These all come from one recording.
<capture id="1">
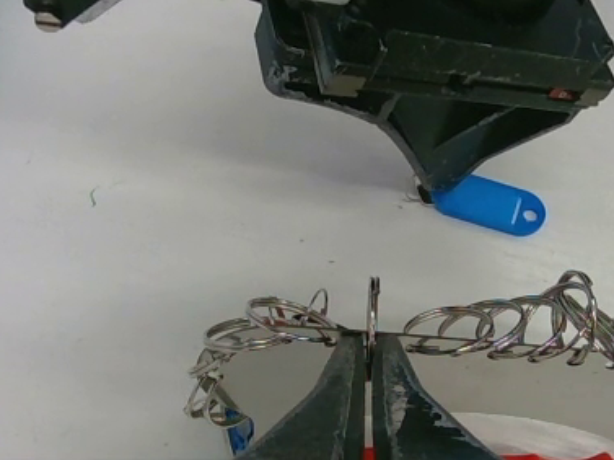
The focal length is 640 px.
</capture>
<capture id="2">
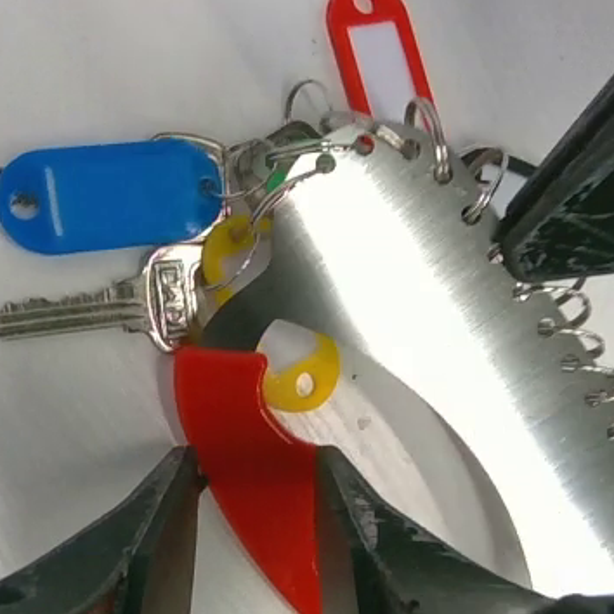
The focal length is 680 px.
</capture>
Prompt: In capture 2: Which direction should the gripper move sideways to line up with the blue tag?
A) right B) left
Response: B)

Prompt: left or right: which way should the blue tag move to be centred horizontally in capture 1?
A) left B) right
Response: A)

